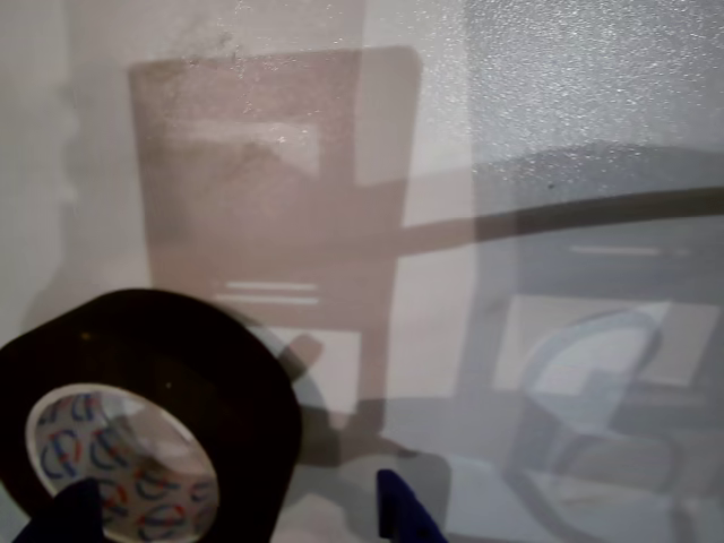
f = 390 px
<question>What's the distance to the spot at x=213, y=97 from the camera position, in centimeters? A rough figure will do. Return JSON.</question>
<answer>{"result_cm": 10}</answer>
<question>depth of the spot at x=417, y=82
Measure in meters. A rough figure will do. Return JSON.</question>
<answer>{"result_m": 0.09}</answer>
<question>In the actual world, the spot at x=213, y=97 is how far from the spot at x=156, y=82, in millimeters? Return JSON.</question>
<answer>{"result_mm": 16}</answer>
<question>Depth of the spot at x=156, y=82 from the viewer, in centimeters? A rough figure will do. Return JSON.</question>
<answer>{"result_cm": 10}</answer>
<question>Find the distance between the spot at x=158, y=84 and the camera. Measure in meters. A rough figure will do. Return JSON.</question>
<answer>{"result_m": 0.10}</answer>
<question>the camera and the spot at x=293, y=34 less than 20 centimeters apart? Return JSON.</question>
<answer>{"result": true}</answer>
